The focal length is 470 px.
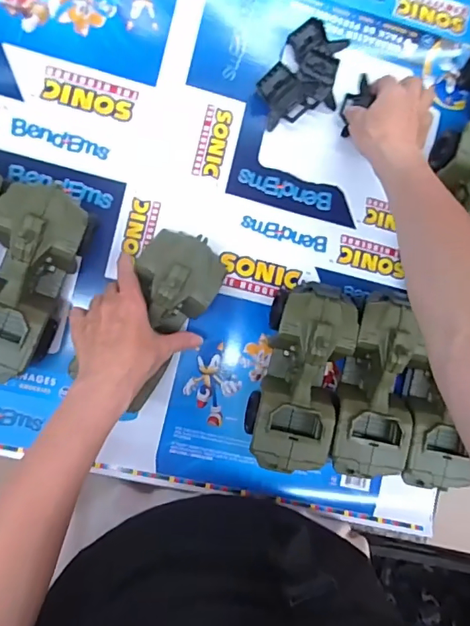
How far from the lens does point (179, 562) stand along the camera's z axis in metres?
0.325

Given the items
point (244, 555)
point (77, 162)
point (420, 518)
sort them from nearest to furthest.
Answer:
point (244, 555), point (77, 162), point (420, 518)

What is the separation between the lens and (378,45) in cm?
53.0

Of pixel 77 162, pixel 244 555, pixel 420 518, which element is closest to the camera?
pixel 244 555

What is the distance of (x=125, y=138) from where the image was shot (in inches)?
19.65

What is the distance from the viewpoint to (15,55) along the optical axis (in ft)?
1.593

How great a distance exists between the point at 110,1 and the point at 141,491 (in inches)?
20.30

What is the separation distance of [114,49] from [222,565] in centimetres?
49.7

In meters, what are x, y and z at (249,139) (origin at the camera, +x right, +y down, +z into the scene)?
(0.016, -0.189, 0.517)

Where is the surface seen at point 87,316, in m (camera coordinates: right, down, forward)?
(-0.131, 0.003, 0.420)

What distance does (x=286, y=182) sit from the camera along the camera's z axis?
0.523 m

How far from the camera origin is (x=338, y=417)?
47.1cm

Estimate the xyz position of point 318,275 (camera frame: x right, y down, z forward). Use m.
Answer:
(0.094, -0.042, 0.530)

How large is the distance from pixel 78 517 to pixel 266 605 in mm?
257

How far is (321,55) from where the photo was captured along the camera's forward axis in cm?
50.4

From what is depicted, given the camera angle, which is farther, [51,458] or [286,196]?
[286,196]

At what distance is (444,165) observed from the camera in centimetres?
49.4

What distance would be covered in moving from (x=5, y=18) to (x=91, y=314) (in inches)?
12.85

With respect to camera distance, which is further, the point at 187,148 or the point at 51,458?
the point at 187,148

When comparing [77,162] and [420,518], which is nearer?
[77,162]

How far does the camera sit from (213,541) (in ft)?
1.145

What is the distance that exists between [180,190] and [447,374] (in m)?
0.331
